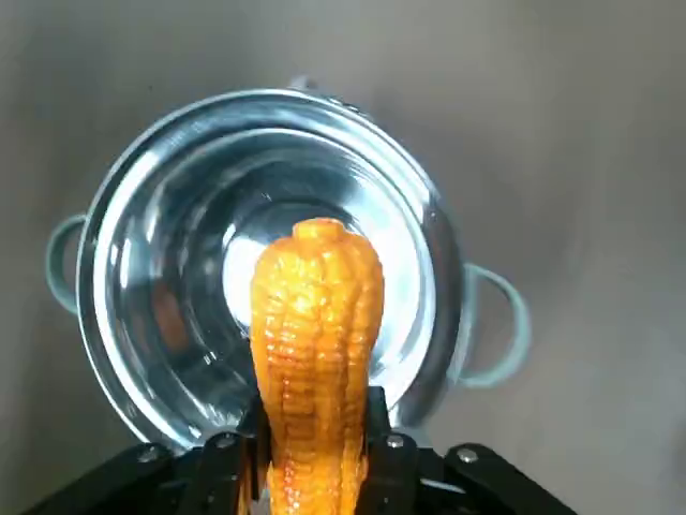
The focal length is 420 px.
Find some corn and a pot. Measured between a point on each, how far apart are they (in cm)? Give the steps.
Corn: pixel (317, 281), depth ≈ 11.3 cm
Pot: pixel (325, 168), depth ≈ 23.9 cm
Difference in the image plane ≈ 5.8 cm
Depth difference = 23.9 - 11.3 = 12.6 cm
Distance = sqrt(difference in the image plane^2 + depth difference^2) = sqrt(5.8^2 + 12.6^2) = 13.9 cm
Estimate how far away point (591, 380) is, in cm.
34.8
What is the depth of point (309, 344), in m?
0.113
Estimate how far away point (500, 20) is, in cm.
34.4
